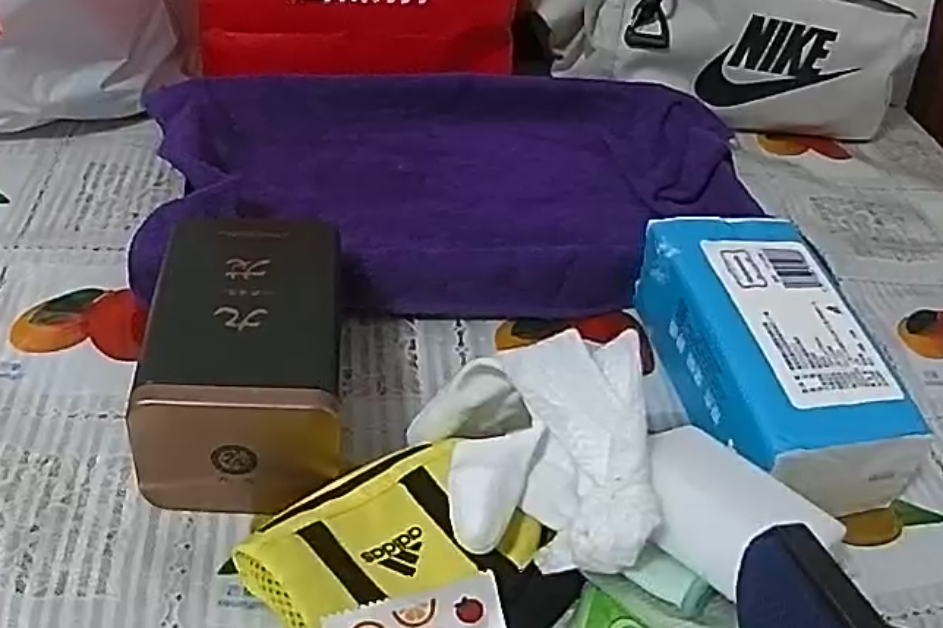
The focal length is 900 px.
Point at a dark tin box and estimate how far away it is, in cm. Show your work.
Location: (237, 356)
Edge pixels: (136, 368), (340, 368)
Span in the image = 340 - 136 = 204 px
Physical span ≈ 7.7 cm
Distance = focal length * physical span / span in the image = 900 * 7.7 / 204 = 34.0 cm
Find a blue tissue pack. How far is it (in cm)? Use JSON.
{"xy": [773, 346], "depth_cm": 36.5}
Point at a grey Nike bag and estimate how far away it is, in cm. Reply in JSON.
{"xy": [747, 16], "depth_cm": 60.0}
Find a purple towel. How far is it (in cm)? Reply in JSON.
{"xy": [438, 177], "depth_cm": 56.2}
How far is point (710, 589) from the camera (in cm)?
28.6
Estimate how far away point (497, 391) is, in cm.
34.9
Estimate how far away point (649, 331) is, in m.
0.447
